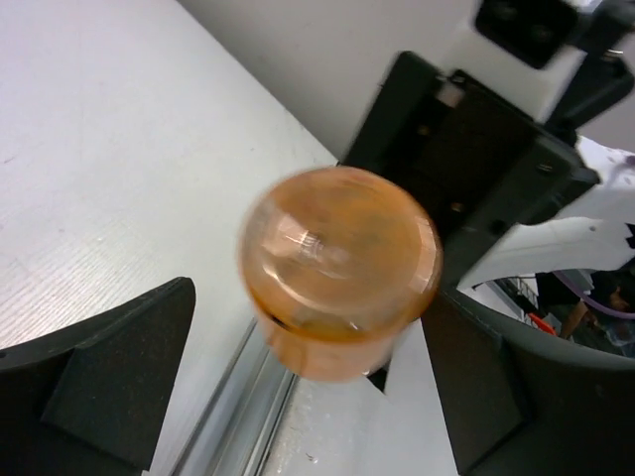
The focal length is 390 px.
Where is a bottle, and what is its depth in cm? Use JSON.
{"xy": [340, 250], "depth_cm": 12.3}
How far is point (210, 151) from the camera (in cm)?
50.2
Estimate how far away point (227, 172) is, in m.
0.505
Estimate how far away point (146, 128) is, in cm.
44.9
